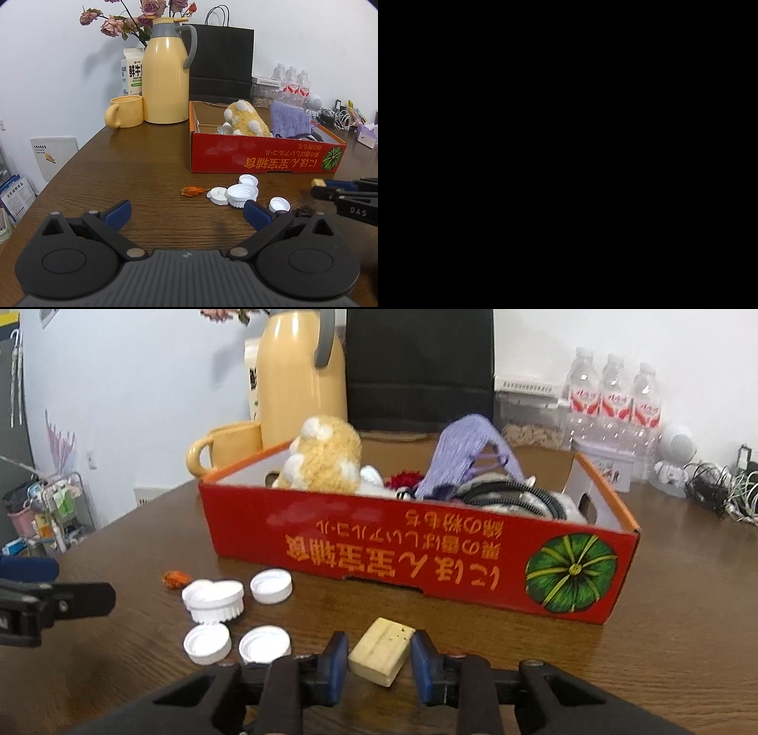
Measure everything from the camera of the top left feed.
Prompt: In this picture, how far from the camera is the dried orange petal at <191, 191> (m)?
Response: approx. 0.236 m

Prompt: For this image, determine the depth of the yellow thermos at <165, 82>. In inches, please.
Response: approx. 17.2 in

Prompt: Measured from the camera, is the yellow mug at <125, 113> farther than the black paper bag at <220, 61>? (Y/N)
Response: N

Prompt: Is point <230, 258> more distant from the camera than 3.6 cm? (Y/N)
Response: Y

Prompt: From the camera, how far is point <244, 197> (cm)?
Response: approx. 20.8 cm

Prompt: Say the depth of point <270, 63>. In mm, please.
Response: approx. 618 mm

